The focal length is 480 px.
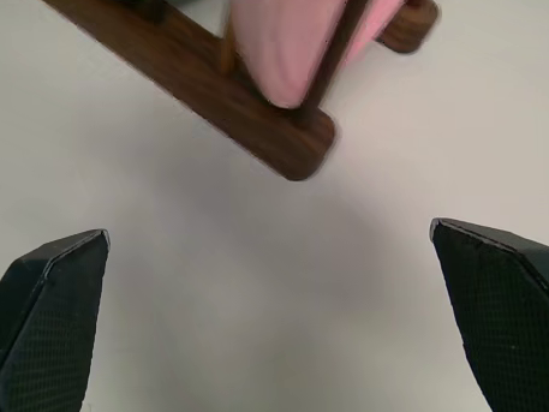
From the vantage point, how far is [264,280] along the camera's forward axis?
6.61 inches

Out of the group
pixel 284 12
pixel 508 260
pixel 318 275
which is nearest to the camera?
pixel 508 260

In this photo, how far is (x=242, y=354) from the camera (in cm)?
15.1

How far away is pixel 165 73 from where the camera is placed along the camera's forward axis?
0.189 metres

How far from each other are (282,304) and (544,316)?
0.330 ft

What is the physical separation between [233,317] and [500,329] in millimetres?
92

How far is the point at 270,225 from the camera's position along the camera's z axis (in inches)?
7.12

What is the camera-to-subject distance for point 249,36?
5.28 inches

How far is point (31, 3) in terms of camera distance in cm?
20.2

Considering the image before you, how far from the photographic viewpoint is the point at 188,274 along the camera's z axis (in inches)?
6.33

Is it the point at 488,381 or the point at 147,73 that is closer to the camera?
the point at 488,381

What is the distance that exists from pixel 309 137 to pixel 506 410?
0.120 meters

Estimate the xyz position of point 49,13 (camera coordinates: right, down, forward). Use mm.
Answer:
(-100, -86, 203)

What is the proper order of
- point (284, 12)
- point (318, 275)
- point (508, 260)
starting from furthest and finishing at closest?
point (318, 275)
point (284, 12)
point (508, 260)

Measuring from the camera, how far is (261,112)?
181 millimetres

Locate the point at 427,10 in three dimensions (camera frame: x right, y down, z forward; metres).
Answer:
(0.066, -0.085, 0.215)

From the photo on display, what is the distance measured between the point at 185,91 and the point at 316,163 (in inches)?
2.32

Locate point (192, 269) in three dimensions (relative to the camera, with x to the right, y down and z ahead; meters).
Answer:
(-0.028, 0.022, 0.163)

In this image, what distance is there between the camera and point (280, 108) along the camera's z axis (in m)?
0.183

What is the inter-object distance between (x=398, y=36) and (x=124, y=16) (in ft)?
0.395

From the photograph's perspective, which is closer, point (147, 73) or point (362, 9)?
point (362, 9)

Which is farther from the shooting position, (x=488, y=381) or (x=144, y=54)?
(x=144, y=54)

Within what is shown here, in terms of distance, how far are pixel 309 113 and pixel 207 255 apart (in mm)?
62
